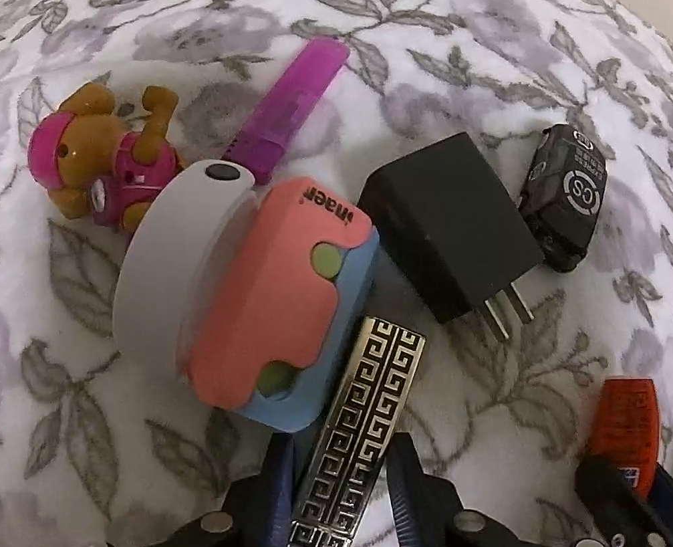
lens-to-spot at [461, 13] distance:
19.5 cm
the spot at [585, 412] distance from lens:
12.9 cm
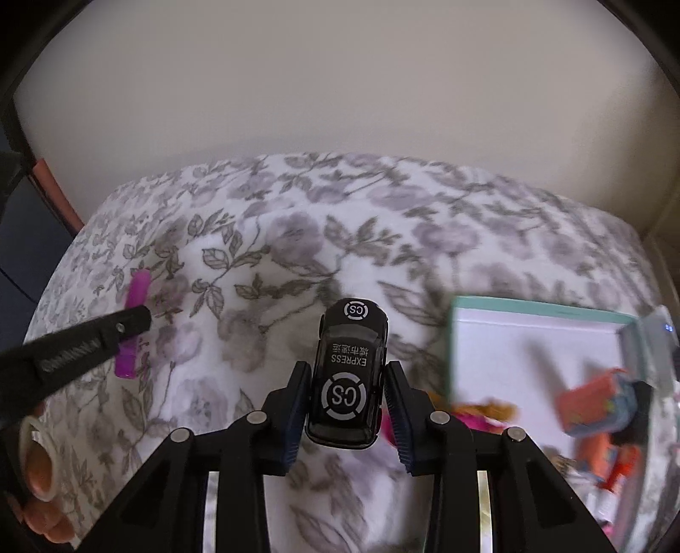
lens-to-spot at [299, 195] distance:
30.2 cm
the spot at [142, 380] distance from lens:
19.5 cm
